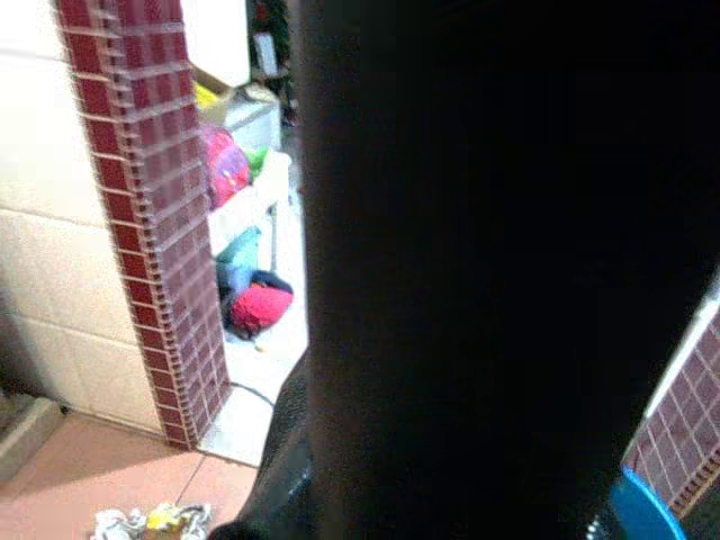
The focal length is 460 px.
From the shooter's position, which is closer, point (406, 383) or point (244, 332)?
point (406, 383)

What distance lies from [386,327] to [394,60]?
0.036 metres

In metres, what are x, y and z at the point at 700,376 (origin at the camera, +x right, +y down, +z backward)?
(0.526, 0.173, -0.718)

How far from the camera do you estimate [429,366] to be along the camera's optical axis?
0.215 feet

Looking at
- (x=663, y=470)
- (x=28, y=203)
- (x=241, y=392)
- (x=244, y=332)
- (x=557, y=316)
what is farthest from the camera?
(x=244, y=332)

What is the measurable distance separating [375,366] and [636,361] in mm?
36

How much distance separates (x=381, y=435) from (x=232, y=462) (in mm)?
932

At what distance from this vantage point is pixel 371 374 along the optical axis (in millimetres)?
68

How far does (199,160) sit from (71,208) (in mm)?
197

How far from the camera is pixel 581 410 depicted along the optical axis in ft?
0.214

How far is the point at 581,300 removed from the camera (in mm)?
61

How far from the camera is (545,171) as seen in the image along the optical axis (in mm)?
57

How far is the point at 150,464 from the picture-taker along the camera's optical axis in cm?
87.6

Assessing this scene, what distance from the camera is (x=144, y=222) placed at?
0.633 m

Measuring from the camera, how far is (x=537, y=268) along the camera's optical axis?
0.060m

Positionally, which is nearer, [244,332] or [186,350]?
[186,350]

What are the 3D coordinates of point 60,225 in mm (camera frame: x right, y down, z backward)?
(-448, -59, -679)

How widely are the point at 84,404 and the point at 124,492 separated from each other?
0.708 ft

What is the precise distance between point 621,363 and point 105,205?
2.276 ft

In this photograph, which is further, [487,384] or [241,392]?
[241,392]

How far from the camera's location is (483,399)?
0.066 meters

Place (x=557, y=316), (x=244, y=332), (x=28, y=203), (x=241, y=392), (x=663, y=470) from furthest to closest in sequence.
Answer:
(x=244, y=332)
(x=241, y=392)
(x=663, y=470)
(x=28, y=203)
(x=557, y=316)

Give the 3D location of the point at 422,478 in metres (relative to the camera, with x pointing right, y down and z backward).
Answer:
(0.010, 0.034, -0.073)
